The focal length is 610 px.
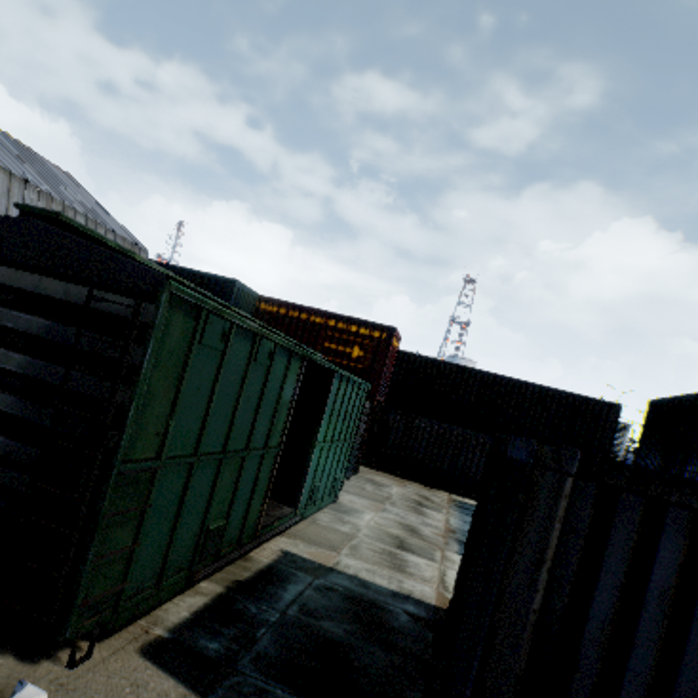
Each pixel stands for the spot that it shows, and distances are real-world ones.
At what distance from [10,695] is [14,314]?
316 centimetres

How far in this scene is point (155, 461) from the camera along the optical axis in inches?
221

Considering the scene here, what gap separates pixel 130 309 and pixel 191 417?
5.29ft

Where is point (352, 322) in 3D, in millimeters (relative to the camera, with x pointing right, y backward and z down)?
(38, -23575, -970)

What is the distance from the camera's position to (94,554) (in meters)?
4.88

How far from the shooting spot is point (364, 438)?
24656 millimetres

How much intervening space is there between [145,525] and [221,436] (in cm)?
173

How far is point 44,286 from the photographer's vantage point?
207 inches

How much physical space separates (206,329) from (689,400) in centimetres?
1901

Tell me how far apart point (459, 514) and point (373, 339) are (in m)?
7.08

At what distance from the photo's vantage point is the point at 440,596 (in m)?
10.9

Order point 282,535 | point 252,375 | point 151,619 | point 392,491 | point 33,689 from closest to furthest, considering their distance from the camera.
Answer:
point 33,689, point 151,619, point 252,375, point 282,535, point 392,491

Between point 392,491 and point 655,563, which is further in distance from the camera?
point 392,491

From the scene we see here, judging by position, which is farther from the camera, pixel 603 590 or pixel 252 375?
pixel 252 375

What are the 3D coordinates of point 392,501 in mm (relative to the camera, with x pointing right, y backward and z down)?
(1386, -20768, 5199)

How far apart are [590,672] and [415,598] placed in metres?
6.35

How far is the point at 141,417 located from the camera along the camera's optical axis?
5237 mm

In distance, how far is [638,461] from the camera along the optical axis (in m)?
24.0

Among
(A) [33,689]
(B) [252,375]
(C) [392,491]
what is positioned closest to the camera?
(A) [33,689]

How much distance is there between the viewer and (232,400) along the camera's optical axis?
7.34 m

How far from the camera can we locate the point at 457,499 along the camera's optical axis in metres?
27.0

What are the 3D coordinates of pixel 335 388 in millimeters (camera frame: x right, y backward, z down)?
(-344, -13182, 892)

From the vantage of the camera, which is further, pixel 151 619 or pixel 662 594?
pixel 151 619
